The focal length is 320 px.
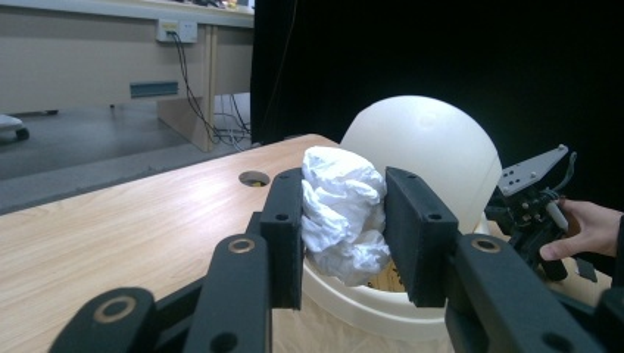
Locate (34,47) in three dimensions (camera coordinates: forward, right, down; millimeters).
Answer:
(1059, -925, -429)

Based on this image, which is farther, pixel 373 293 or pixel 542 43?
pixel 542 43

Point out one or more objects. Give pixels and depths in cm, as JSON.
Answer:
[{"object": "wall socket", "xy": [175, 30], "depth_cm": 133.7}]

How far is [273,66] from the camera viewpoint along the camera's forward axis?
1.415 m

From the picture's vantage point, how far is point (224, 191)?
458 millimetres

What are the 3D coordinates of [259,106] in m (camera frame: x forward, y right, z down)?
(1.540, -0.246, -0.335)

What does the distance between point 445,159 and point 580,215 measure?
307 mm

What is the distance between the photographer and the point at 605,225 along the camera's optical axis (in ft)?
1.106

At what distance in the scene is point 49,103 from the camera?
116.4 cm

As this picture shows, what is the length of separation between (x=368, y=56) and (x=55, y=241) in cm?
101.1

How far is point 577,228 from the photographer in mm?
366

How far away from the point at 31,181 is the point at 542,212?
167.0 centimetres

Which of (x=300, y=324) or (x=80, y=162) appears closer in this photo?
(x=300, y=324)

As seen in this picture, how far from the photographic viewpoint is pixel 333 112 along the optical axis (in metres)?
1.274

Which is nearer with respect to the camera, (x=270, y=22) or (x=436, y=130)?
(x=436, y=130)

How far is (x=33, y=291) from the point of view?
0.273 m

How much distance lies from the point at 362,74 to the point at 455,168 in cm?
102.8

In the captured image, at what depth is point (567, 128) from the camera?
731 mm
